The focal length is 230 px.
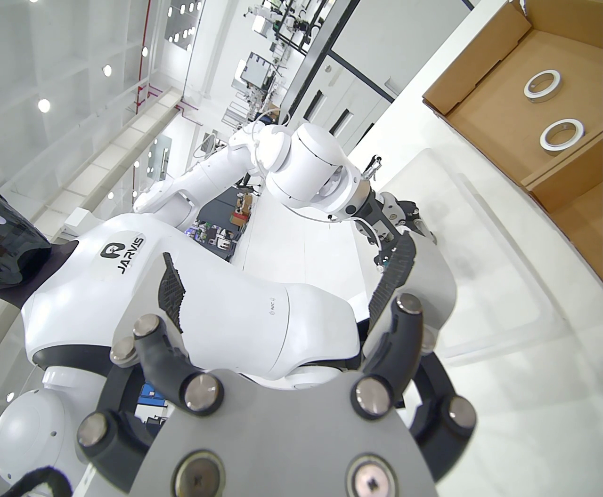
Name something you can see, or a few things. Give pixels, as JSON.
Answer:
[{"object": "rings", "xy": [542, 85]}]

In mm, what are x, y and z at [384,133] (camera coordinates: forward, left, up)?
(670, -282, 321)

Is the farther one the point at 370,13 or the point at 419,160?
the point at 370,13

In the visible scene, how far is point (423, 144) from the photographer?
1.653 ft

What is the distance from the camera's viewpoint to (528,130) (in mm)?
308

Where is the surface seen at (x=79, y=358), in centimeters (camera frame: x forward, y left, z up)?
(30.0, 29.4, -16.7)

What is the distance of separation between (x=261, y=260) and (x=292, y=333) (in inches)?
125.36

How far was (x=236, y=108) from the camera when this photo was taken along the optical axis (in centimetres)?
512.8

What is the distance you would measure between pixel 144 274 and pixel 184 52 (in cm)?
667.2

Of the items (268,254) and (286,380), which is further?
(268,254)

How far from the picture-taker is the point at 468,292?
1.043 ft

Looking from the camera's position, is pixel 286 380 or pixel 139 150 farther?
pixel 139 150

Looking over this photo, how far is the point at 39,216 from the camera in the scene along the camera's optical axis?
149.83 inches

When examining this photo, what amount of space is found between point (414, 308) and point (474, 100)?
1.806ft

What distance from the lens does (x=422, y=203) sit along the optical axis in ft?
1.473

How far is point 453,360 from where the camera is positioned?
0.305 m

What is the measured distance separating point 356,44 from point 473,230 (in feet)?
2.461

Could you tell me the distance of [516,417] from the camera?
222 millimetres
